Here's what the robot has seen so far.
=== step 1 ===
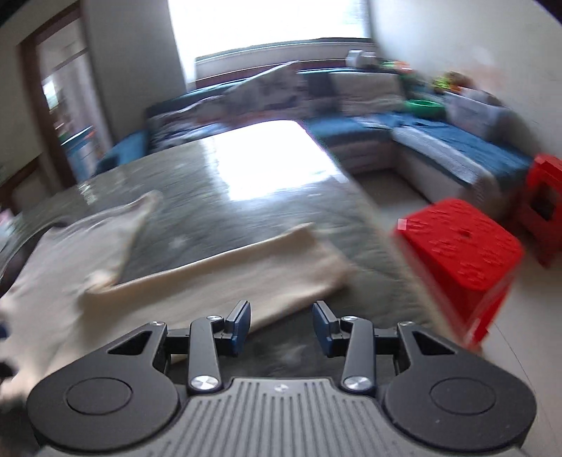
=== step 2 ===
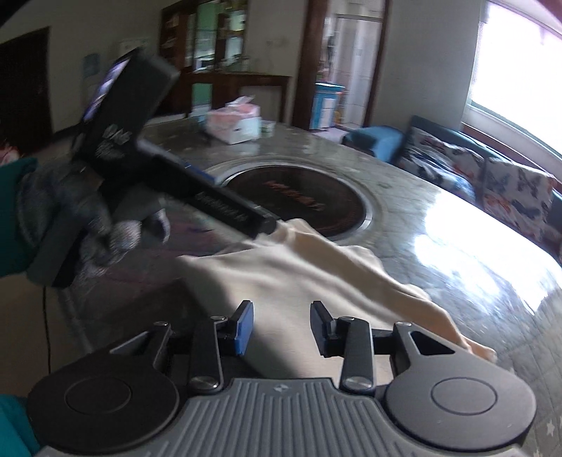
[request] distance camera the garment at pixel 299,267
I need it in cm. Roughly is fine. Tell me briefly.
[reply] That's 24 cm.
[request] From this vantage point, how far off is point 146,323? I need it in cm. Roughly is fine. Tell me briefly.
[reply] I'd say 20 cm.
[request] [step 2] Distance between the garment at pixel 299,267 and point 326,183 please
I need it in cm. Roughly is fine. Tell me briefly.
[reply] Somewhere around 27 cm.
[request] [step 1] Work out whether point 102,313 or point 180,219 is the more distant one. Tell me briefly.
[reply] Point 180,219, by depth.
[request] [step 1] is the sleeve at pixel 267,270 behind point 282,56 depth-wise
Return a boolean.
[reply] False
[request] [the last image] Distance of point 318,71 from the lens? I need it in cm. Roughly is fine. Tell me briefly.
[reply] Maybe 229 cm.
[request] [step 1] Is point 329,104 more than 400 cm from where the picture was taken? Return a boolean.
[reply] False
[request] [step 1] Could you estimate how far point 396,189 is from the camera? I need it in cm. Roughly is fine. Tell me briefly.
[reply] Estimated at 154 cm.
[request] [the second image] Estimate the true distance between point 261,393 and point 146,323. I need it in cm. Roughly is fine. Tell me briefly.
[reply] Roughly 18 cm in a straight line.
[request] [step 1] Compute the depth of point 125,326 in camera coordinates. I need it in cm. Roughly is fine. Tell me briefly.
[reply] It's roughly 20 cm from the lens.
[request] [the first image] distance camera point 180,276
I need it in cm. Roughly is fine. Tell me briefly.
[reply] 23 cm.
